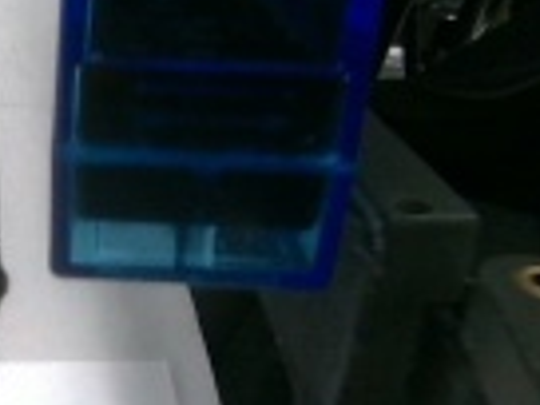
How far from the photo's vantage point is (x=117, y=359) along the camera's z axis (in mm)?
229

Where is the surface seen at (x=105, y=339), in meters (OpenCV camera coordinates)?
(-0.045, 0.038, 0.232)

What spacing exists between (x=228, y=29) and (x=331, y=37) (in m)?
0.011

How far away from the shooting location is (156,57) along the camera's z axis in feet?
0.316

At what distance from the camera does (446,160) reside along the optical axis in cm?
41.5

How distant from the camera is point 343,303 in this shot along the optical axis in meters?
0.094

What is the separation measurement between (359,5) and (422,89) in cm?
32.9

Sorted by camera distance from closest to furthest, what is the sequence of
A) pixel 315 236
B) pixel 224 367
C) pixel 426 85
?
pixel 315 236
pixel 224 367
pixel 426 85

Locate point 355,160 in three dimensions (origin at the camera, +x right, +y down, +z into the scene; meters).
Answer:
(0.008, -0.004, 0.094)

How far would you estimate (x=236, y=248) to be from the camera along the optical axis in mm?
101

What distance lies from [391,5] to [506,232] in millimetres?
151

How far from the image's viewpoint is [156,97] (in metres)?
0.097

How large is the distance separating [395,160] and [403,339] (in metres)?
0.022

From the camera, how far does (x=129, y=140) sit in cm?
9.8

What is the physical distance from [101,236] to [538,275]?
0.150 ft

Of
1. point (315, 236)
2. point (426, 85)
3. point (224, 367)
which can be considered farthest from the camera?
point (426, 85)

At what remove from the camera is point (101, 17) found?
0.094 m

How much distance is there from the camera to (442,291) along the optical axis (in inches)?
3.57

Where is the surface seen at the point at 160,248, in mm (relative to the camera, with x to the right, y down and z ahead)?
(-13, 5, 101)

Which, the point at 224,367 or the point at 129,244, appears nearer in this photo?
the point at 129,244

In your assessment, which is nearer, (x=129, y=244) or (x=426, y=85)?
(x=129, y=244)

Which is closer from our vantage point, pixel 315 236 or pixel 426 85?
pixel 315 236

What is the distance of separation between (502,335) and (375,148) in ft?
0.111
